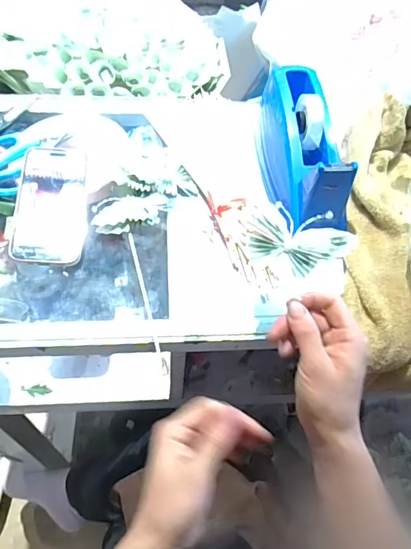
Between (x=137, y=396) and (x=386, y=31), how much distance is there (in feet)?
2.714

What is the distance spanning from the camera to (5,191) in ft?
1.673

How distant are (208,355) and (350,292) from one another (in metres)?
0.221

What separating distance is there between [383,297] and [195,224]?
221 mm

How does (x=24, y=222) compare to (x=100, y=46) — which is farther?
(x=100, y=46)

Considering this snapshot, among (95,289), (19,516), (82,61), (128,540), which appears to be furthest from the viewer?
(19,516)

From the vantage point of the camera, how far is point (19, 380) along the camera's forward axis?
1.863ft

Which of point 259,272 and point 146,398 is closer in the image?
point 259,272

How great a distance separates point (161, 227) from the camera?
1.697 feet

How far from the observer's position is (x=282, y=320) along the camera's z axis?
37.6 centimetres

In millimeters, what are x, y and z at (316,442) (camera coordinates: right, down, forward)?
(91, 138, 362)

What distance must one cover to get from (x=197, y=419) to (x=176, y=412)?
0.021m

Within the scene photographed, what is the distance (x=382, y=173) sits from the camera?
21.16 inches

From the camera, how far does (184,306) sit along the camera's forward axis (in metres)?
0.466

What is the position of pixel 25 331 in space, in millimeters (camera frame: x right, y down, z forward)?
(-177, 56, 435)

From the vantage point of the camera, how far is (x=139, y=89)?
81.4 centimetres

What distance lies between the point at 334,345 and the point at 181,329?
0.158m

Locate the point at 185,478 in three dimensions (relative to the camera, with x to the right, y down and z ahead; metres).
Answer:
(-0.015, 0.152, 0.327)

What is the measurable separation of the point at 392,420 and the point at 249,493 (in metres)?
0.726

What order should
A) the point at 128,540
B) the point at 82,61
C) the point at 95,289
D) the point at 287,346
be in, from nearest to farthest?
1. the point at 128,540
2. the point at 287,346
3. the point at 95,289
4. the point at 82,61

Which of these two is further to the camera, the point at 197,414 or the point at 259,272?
the point at 259,272

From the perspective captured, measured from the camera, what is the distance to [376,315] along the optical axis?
44.5 cm

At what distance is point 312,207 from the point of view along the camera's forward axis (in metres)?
0.474
